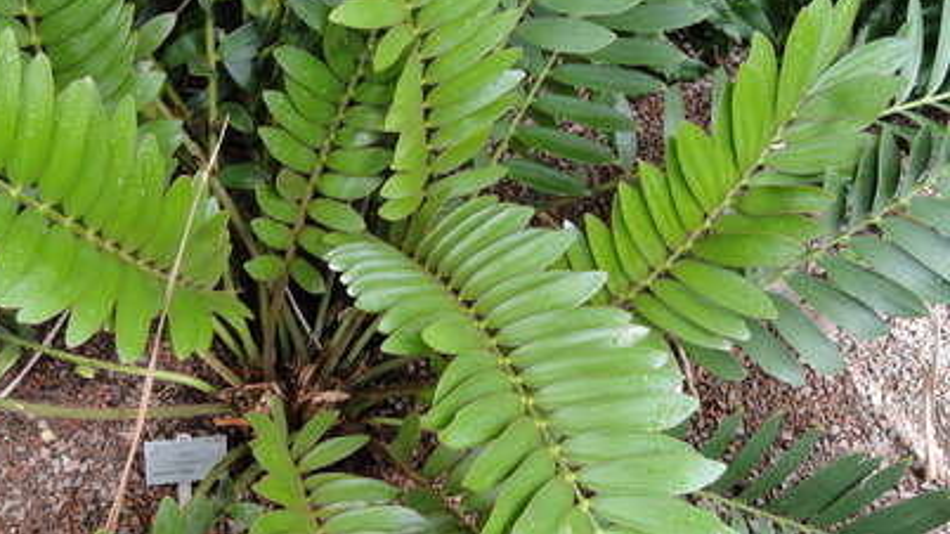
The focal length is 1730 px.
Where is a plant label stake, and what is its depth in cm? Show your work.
Position in the image: (183, 461)
Edge pixels: (147, 476), (223, 445)
Apparent size = √((223 - 147)² + (476 - 445)²) = 82 px
True size ≈ 9.5 cm
Depth = focal length · true size / apparent size = 1730 · 9.5 / 82 = 200.4 cm
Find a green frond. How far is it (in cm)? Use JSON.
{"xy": [563, 440], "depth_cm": 159.1}
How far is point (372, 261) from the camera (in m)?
1.739
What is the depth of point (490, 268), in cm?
171.1
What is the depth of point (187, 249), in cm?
177.1
